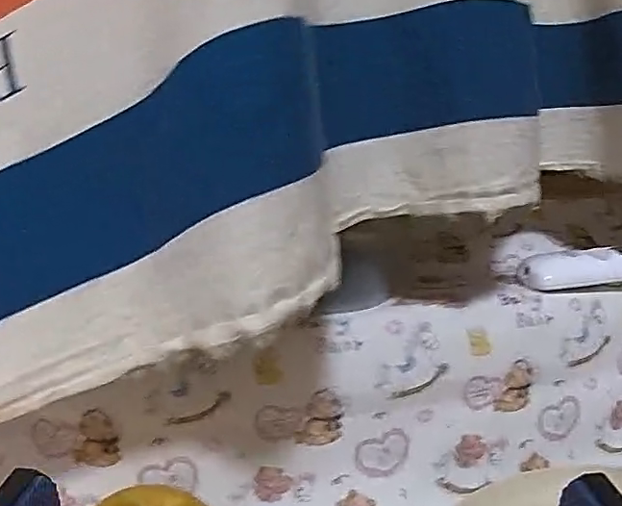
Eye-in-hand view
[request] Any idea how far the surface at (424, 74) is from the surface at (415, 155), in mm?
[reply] Somewhere around 43 mm.
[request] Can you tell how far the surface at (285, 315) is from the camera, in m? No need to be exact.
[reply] It's roughly 0.22 m from the lens.
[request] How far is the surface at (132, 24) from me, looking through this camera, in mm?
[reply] Approximately 240 mm.
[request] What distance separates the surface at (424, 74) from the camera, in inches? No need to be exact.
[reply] Somewhere near 12 in.
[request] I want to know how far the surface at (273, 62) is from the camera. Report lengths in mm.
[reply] About 222 mm from the camera.
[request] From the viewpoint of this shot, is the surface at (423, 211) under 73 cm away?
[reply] yes
